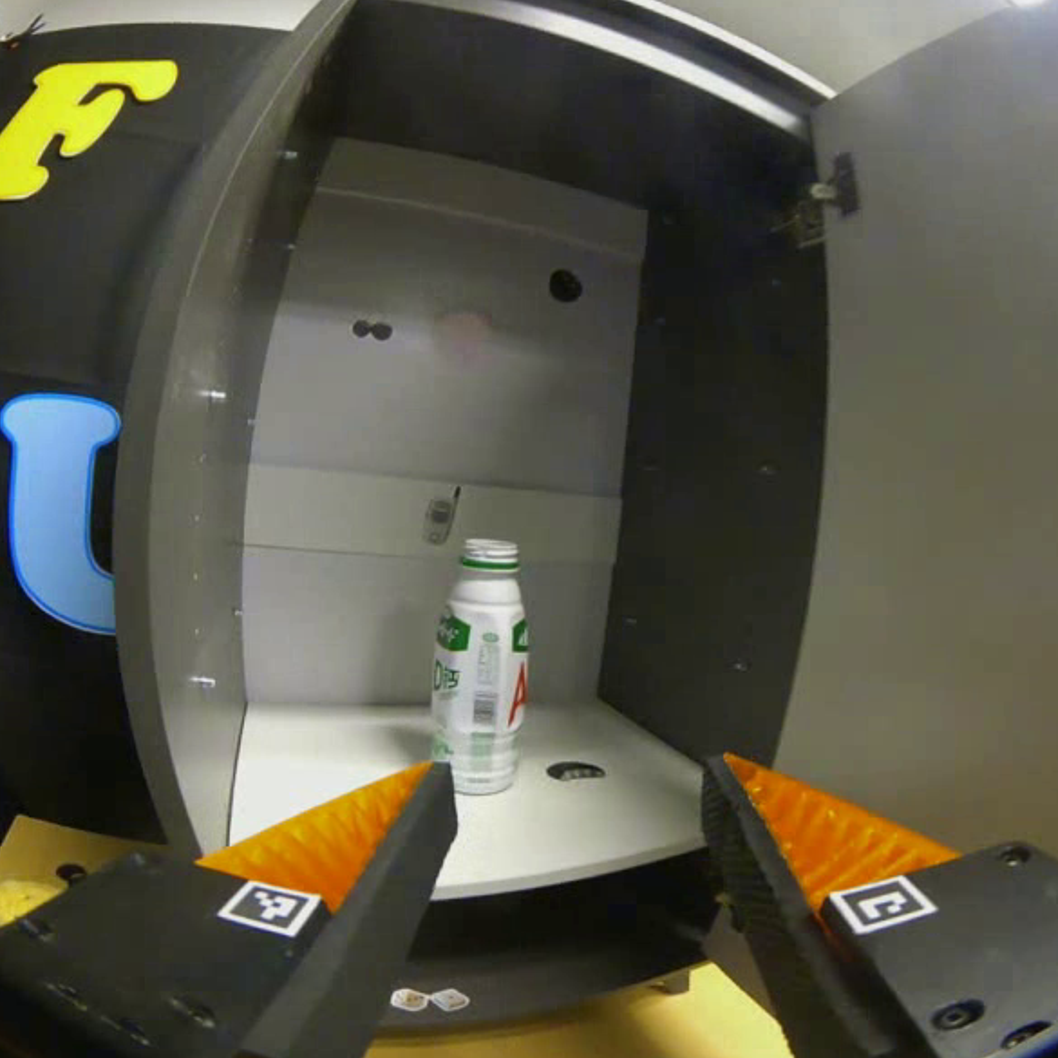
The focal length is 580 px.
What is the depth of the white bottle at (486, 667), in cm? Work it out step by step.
Actual span ≈ 6.0 cm
Endpoints: (438, 665), (527, 669)
Span in pixels = √((527 − 438)² + (669 − 665)²) = 89 px
Depth = focal length × actual span ÷ span in pixels = 580 × 6.0 ÷ 89 = 39.1 cm
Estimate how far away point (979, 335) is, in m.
0.24
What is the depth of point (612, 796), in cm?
37.1
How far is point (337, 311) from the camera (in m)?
0.47
